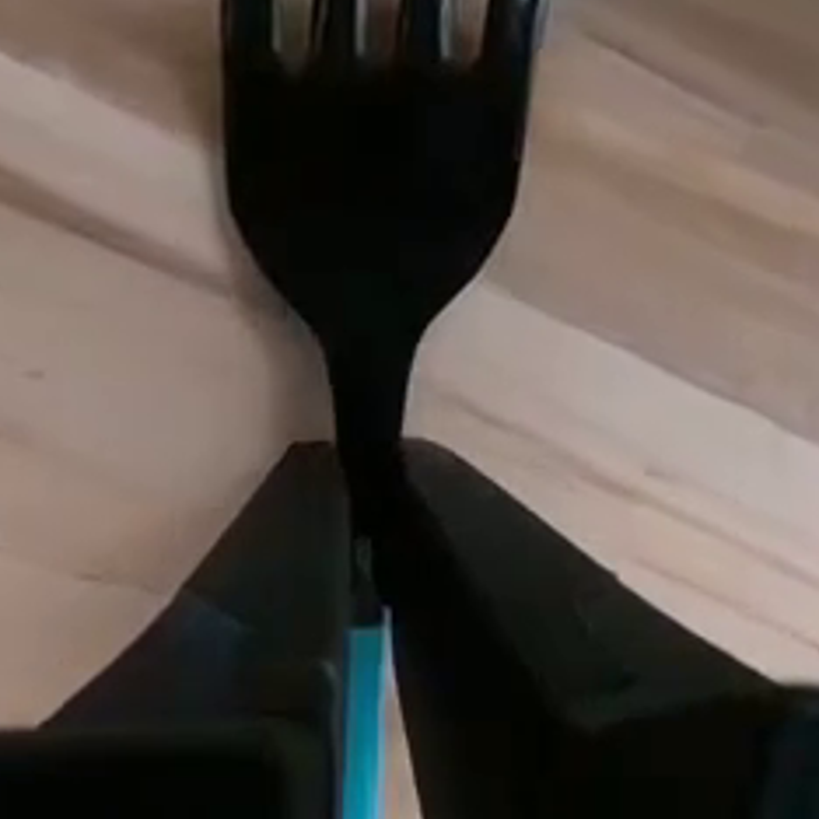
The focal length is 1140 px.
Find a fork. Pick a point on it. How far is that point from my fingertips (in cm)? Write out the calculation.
Where the fingertips would meet: pixel (357, 486), depth ≈ 10.9 cm
Fork: pixel (376, 124), depth ≈ 8.7 cm
Forward = object depth − fingertip depth = 8.7 − 10.9 = -2.2 cm
Right of the fingertips ≈ -0.1 cm
Down from the fingertips ≈ -3.2 cm
Distance = √(forward² + right² + down²) = √((-2.2)² + (-0.1)² + (-3.2)²) = 3.9 cm
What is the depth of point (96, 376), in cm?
8.9
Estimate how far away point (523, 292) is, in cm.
8.9
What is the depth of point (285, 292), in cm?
9.1
